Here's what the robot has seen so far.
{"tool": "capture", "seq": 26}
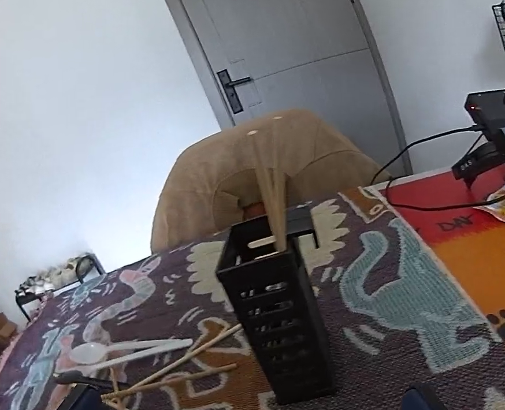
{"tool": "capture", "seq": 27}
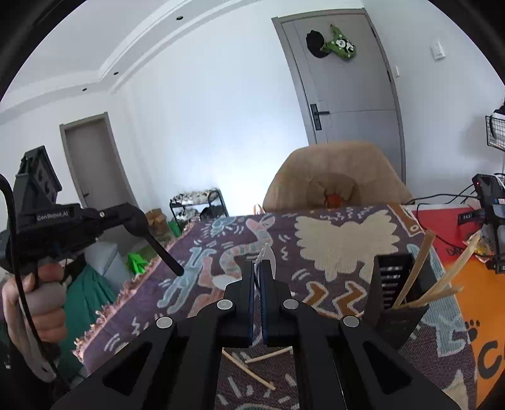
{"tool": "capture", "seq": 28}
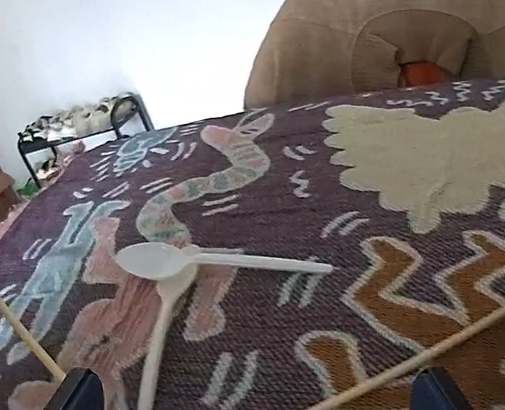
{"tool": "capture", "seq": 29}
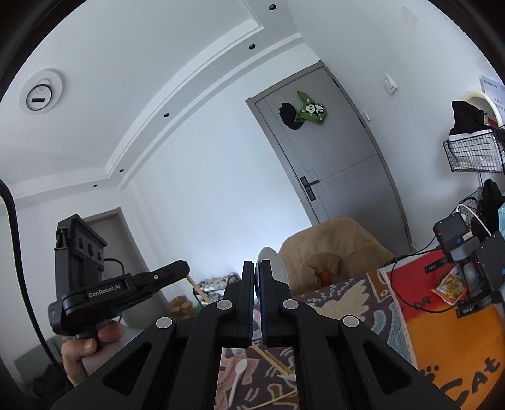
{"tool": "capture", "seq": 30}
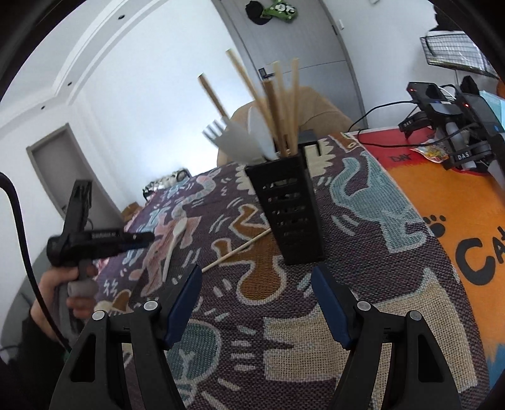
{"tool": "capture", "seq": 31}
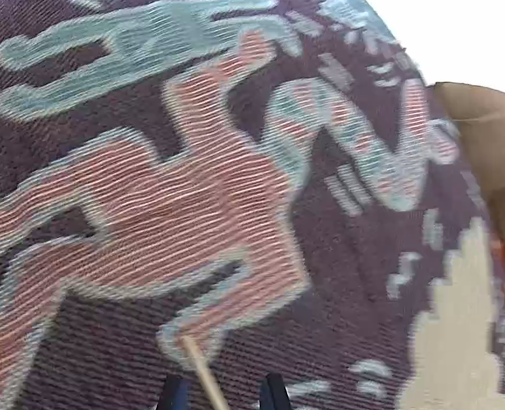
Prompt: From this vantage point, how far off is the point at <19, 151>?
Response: Depth: 14.8 cm.

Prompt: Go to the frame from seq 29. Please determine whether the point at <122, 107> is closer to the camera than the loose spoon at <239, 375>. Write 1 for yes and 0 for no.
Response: 0

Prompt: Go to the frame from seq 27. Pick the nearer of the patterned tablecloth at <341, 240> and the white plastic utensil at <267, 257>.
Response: I'd say the white plastic utensil.

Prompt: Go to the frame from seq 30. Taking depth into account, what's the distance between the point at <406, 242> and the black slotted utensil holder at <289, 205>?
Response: I'd say 13.9 cm.

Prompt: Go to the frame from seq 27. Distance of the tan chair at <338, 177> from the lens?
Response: I'd say 65.4 cm.

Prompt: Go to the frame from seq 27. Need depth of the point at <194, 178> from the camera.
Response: Somewhere near 212.5 cm.

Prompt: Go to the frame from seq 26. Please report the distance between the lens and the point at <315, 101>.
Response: 173.8 cm from the camera.

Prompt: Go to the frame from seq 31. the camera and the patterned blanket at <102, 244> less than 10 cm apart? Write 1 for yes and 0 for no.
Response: 0

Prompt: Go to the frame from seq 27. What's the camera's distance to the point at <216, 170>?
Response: Roughly 198.8 cm.

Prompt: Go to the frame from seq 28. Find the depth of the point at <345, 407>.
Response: Around 21.1 cm.

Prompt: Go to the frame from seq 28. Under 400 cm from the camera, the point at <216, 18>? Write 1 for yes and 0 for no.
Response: 1

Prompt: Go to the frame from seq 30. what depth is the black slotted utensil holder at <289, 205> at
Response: Its depth is about 16.3 cm.

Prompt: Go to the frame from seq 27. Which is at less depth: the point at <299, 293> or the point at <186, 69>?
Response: The closer one is the point at <299, 293>.

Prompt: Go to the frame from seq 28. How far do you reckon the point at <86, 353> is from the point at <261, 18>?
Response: 163.2 cm or so.

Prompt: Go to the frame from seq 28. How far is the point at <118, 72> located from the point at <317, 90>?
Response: roughly 150.3 cm

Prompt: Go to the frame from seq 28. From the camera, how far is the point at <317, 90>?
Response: Roughly 71.5 cm.

